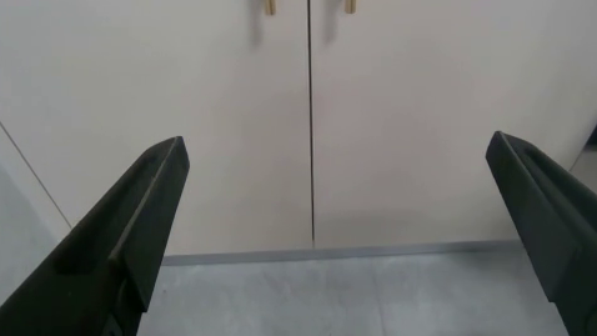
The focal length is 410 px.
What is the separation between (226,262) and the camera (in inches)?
32.59

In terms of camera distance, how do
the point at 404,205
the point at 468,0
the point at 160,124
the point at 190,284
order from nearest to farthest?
the point at 468,0, the point at 160,124, the point at 404,205, the point at 190,284

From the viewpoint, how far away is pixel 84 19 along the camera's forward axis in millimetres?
418

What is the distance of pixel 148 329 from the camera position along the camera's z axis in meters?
0.73

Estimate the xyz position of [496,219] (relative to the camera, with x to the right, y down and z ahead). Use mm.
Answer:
(339, 87, 685)

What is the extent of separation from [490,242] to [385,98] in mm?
481

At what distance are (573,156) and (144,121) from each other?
609 mm

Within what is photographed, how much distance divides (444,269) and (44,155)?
71.6cm

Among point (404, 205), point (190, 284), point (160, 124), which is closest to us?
point (160, 124)

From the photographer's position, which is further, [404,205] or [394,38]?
[404,205]

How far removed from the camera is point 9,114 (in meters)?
0.49

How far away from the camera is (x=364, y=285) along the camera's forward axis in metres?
0.79

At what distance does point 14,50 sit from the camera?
1.437ft

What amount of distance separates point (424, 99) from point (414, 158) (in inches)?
3.95

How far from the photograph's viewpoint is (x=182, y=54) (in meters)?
0.45

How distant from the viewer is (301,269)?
818mm

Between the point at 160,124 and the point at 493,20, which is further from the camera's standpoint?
the point at 160,124

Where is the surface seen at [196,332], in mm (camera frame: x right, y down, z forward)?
(-180, 292, 726)

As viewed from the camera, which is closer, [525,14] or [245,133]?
[525,14]

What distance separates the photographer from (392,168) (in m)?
0.59

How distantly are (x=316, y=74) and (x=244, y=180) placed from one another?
20.1cm

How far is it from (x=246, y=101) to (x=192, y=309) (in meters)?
0.45

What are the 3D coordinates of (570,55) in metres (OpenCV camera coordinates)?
(0.326, -0.135, 0.474)
